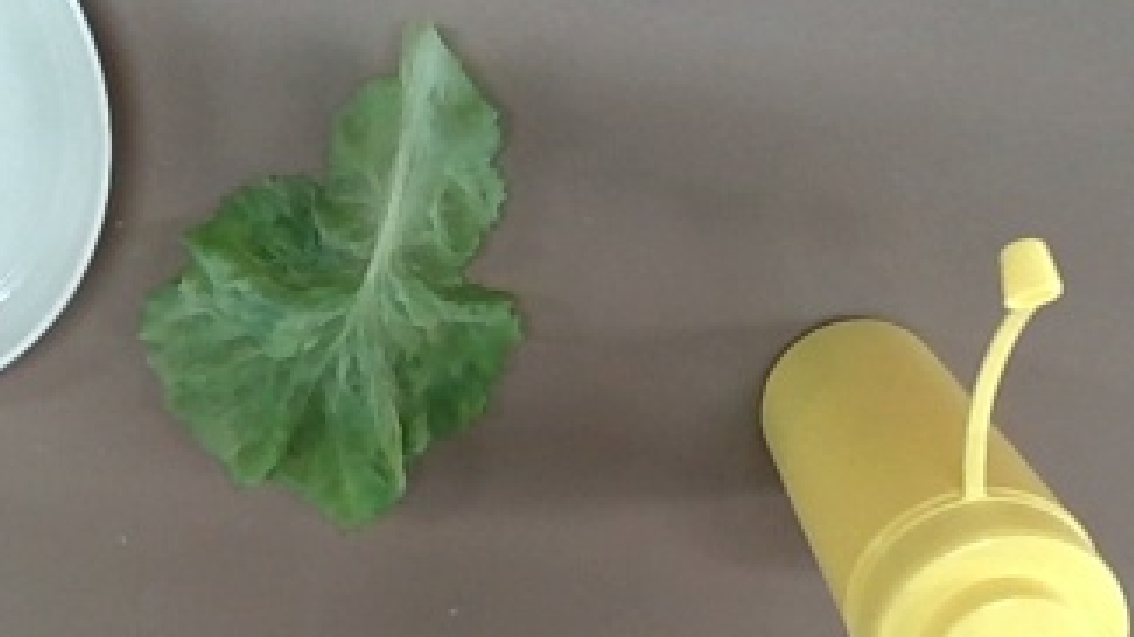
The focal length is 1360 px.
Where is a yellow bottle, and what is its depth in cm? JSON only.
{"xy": [978, 600], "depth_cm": 31.8}
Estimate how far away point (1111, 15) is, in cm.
41.8
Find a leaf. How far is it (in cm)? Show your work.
Location: (327, 344)
Opposite edges: (210, 451), (494, 166)
Size in pixels = sqrt((494 - 210)^2 + (451 - 166)^2) = 402 px
Actual size ≈ 14.2 cm
Distance from the camera = focal length * actual size / size in pixels = 1360 * 14.2 / 402 = 48.0 cm
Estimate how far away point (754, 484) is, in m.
0.492
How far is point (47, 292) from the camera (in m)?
0.455
